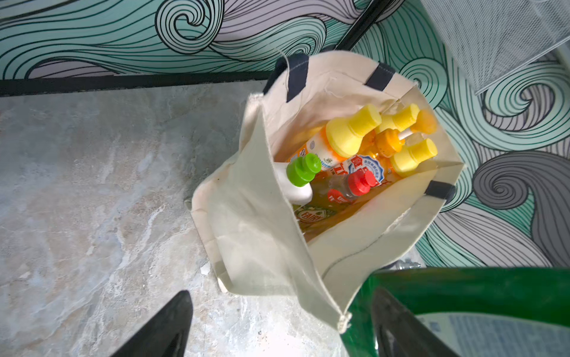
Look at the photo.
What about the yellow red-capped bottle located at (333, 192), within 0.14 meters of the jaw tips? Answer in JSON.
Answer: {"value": false}
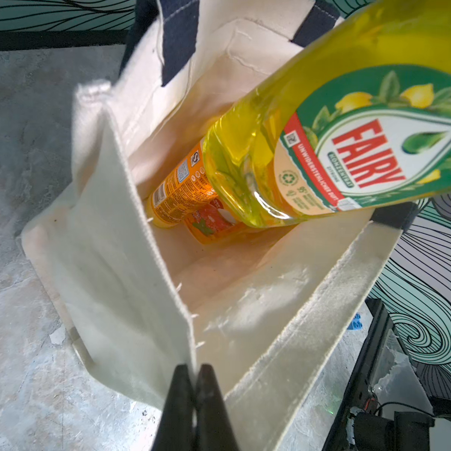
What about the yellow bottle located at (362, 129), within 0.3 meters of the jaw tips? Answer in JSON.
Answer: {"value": true}
